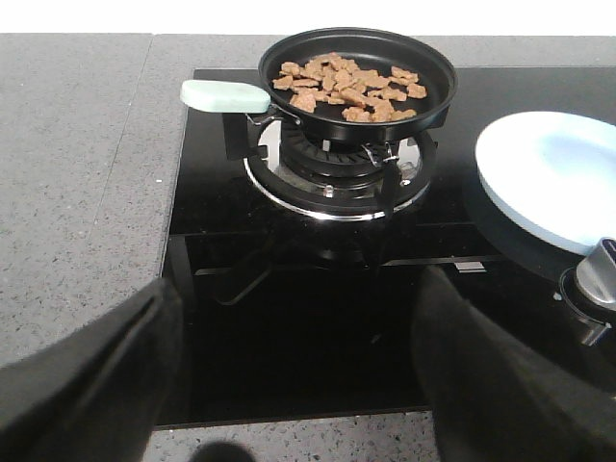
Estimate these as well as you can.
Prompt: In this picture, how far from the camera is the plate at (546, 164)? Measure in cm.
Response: around 45.3 cm

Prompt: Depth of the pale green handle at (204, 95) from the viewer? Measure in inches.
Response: around 11.8 in

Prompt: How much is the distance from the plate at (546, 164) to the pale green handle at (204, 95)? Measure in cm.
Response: around 33.1 cm

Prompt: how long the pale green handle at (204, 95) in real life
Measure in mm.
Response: around 61 mm

